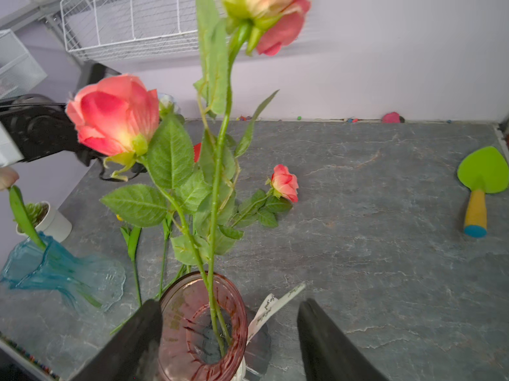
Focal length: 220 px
Measured only along the gripper's pointing direction, how far away from the fingertips is the small coral rose at (285, 181)? In meters, please.

roughly 0.377 meters

Is the small coral rose at (285, 181) to the gripper's left or to its right?

right

